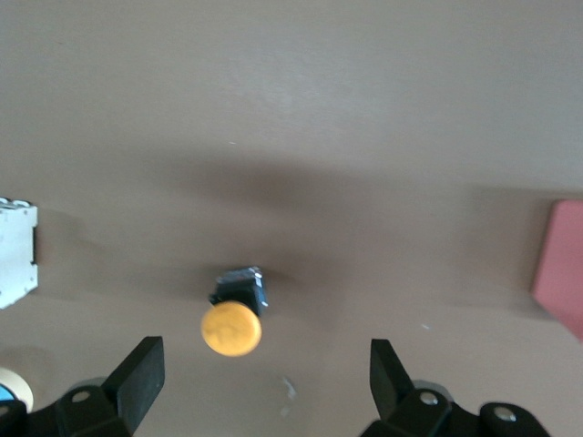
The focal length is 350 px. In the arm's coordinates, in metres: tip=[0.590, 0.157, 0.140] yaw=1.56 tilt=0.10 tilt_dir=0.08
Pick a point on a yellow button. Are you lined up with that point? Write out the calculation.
Yellow button: pixel (230, 327)
Where the gripper would land: (278, 254)
Offset right in the image ≈ -0.031 m
Offset up in the image ≈ -0.026 m
Image right, in the arm's axes = (cos(yaw), sin(yaw)) = (cos(1.56), sin(1.56)) = (0.011, 1.000)
Image up, in the arm's axes = (-sin(yaw), cos(yaw)) = (-1.000, 0.011)
Move = offset right · image right + offset up · image up = -0.031 · (0.011, 1.000) + (-0.026) · (-1.000, 0.011) = (0.026, -0.031) m
Target = tip + move = (0.590, 0.157) + (0.026, -0.031) = (0.616, 0.126) m
Length of the move = √(0.026² + (-0.031)²) = 0.040 m
Lined up (within 0.02 m)? 0.040 ≥ 0.02, so no
